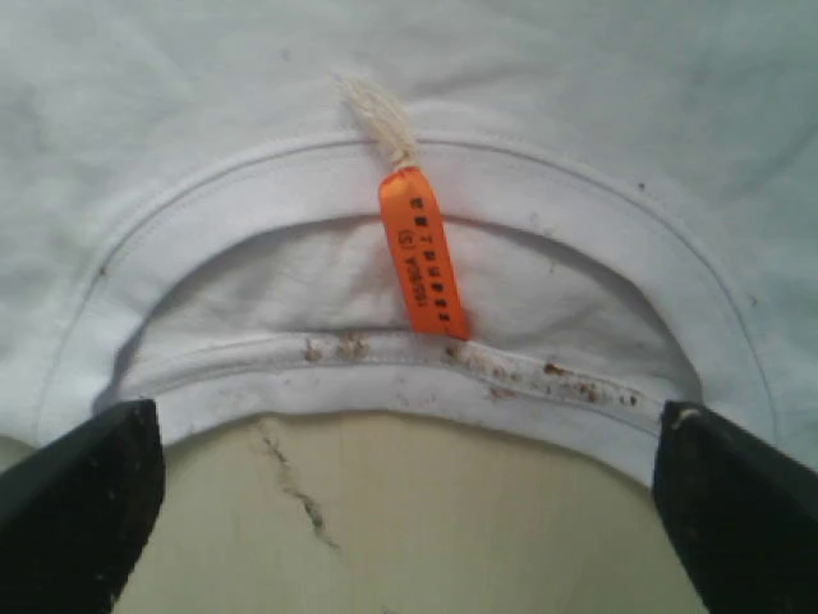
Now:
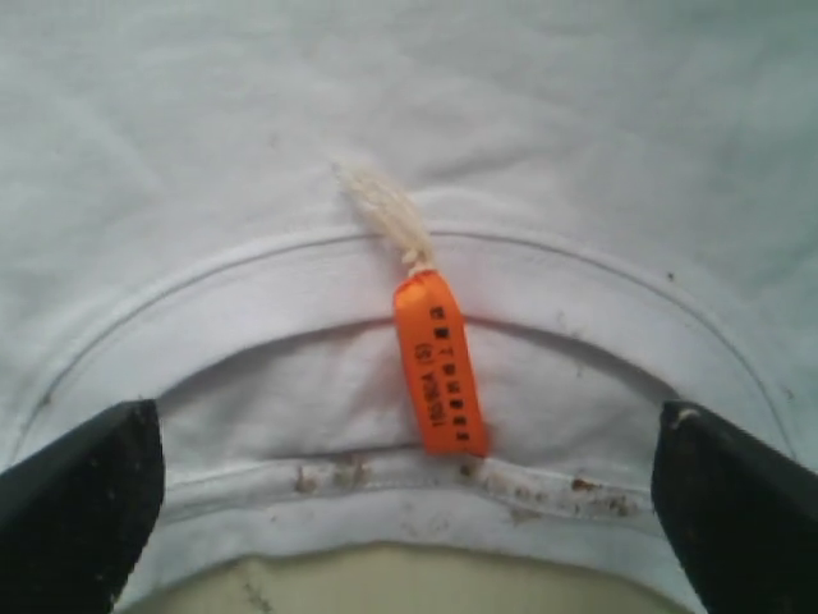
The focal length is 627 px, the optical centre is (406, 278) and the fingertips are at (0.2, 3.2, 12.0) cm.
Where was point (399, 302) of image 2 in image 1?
[383, 193]
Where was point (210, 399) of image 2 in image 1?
[232, 277]
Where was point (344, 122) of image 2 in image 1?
[348, 39]
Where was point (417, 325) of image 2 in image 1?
[399, 214]
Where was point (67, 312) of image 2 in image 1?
[118, 198]
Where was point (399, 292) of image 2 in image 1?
[384, 184]
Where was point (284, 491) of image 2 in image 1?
[296, 359]
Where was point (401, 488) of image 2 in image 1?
[395, 363]
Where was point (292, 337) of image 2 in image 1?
[299, 226]
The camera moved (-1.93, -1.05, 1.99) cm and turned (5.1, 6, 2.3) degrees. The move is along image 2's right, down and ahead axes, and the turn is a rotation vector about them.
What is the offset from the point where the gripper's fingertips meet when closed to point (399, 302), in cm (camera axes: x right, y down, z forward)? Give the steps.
Same point in image 1: (383, 193)
Lens distortion: small
With the camera's turn undone = (383, 193) rotated by (-5.1, -6, -2.3) degrees = (315, 251)
Parallax in x = 315 - 399 = -84 px
Pixels from centre = 315 - 406 = -91 px
Depth = (focal length * move right - pixels from centre * move ahead) / parallax = (627 * (-1.93) - (-91) * 1.99) / (-84) = (-1210.11 - (-181.09)) / (-84) = -1029.02 / (-84) = 12.3 cm
Right of the camera = (x - centre x) * depth / focal length = (399 - 406) * 12.3 / 627 = -0.1 cm
Down from the camera = (y - centre y) * depth / focal length = (302 - 278) * 12.3 / 627 = 0.5 cm
From the fingertips = (right, down, depth) - fingertips = (-0.1, 0.5, 12.3) - (0.2, 3.2, 12.0) = (-0.3, -2.7, 0.3) cm
Between the fingers? no
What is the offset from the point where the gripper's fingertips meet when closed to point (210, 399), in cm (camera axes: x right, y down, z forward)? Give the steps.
Same point in image 1: (232, 277)
Lens distortion: small
With the camera's turn undone = (232, 277) rotated by (-5.1, -6, -2.3) degrees = (159, 343)
Parallax in y = 343 - 399 = -56 px
Pixels from centre = 343 - 278 = 65 px
Depth = (focal length * move down - pixels from centre * move ahead) / parallax = (627 * (-1.05) - 65 * 1.99) / (-56) = (-658.35 - 129.35) / (-56) = -787.7 / (-56) = 14.1 cm
Right of the camera = (x - centre x) * depth / focal length = (210 - 406) * 14.1 / 627 = -4.4 cm
Down from the camera = (y - centre y) * depth / focal length = (399 - 278) * 14.1 / 627 = 2.7 cm
From the fingertips = (right, down, depth) - fingertips = (-4.4, 2.7, 14.1) - (0.2, 3.2, 12.0) = (-4.6, -0.5, 2.1) cm
Between the fingers? no
